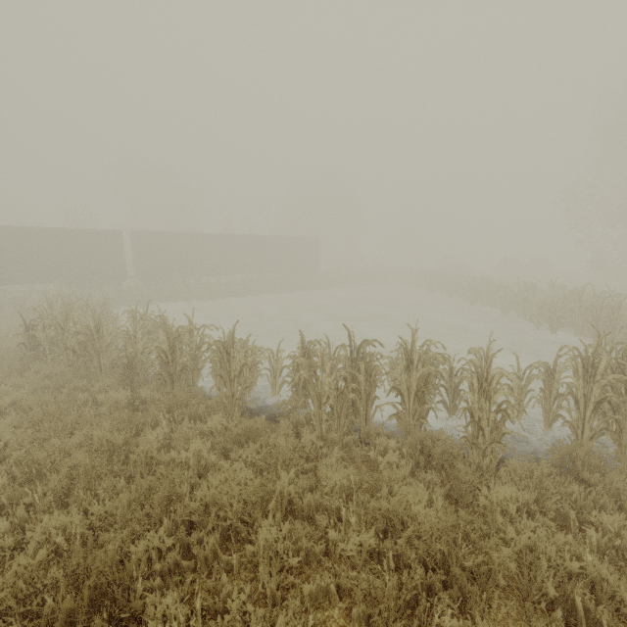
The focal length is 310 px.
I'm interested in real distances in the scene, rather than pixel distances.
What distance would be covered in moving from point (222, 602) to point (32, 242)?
26.8 metres

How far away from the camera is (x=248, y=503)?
3.67m

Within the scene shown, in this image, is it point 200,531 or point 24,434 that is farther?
point 24,434

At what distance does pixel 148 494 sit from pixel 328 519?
7.27 feet

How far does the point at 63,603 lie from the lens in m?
2.65

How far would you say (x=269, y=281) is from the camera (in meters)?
29.8

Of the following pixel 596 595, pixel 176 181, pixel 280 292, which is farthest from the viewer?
pixel 176 181

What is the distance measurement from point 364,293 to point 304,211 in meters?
22.8

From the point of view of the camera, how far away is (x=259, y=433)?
5.32 meters

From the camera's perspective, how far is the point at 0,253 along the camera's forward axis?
66.5 feet

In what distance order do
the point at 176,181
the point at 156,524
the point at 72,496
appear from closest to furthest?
1. the point at 156,524
2. the point at 72,496
3. the point at 176,181

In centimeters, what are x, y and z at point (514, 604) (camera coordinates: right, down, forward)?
(186, 269, 289)

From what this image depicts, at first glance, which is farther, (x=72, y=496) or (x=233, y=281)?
(x=233, y=281)

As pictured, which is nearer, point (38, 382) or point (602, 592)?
point (602, 592)

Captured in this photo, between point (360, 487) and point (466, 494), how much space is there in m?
1.40

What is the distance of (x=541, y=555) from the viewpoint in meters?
2.86

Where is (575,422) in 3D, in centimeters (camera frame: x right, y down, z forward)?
(432, 180, 517)

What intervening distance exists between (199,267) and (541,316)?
25097 millimetres

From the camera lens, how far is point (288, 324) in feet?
59.6

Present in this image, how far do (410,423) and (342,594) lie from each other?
2.89 meters

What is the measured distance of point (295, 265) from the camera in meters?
34.2
